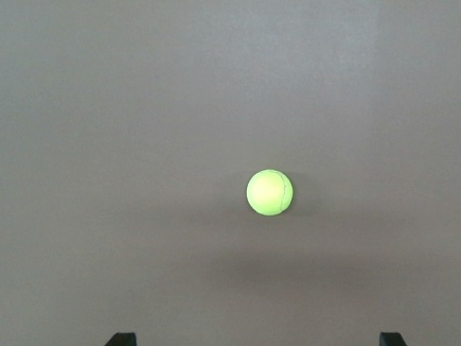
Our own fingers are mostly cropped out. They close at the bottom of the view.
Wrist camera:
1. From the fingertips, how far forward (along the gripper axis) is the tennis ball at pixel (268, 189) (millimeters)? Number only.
409
